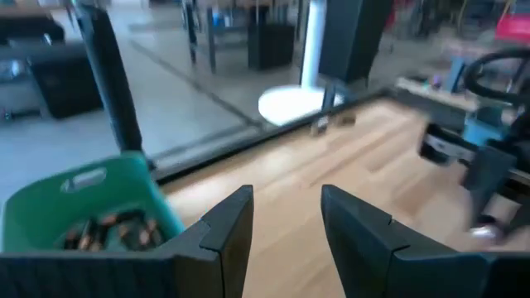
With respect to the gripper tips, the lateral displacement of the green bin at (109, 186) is 219mm to the left.
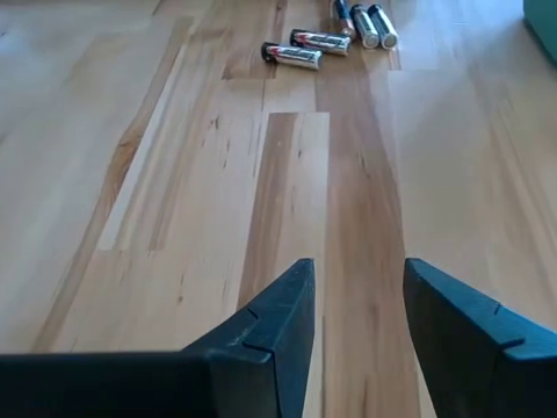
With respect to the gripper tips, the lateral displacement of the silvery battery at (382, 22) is 34mm to the right.
